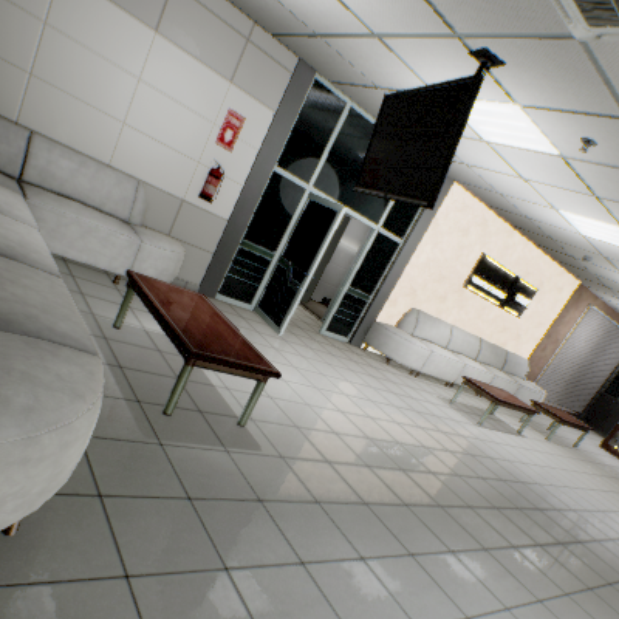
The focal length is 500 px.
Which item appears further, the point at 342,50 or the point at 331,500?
the point at 342,50

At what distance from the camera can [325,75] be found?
6892 mm

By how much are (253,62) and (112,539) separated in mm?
5978

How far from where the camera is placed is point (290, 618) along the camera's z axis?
6.84 ft

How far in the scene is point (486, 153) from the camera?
667cm

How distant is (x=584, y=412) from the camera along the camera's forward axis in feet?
54.2

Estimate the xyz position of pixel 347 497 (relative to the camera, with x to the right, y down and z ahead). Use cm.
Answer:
(27, 139, 348)

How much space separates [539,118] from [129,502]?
4.72 meters

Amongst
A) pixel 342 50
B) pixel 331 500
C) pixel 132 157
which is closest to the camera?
pixel 331 500

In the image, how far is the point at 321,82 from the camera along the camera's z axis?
7.12 meters

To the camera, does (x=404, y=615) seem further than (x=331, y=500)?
No

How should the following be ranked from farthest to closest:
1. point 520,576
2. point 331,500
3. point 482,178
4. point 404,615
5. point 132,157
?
point 482,178 > point 132,157 > point 520,576 > point 331,500 > point 404,615

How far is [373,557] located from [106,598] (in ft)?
5.65

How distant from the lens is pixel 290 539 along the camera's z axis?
2.66 m

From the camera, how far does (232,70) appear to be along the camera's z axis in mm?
6391

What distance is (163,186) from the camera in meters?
6.43

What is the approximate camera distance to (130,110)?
5918 mm

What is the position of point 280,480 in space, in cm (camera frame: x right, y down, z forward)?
(-20, 118, 324)

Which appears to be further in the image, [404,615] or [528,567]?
[528,567]

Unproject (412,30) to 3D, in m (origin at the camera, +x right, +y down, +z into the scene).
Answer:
(0.81, -2.23, 4.49)

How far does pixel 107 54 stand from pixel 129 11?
1.57 ft

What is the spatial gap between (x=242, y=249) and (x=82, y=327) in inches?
198

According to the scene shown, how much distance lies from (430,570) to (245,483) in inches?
53.3
